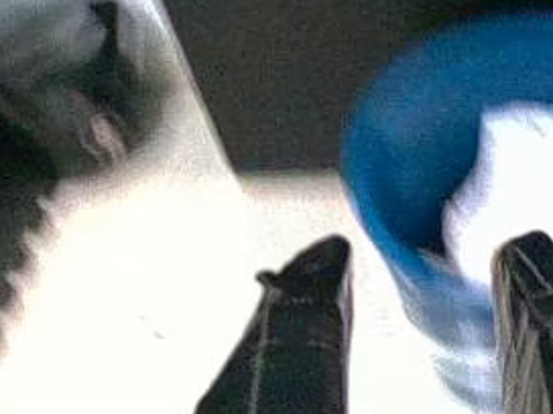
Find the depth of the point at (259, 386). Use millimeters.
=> 74
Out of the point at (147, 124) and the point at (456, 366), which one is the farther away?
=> point at (147, 124)
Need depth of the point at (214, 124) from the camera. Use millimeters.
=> 897
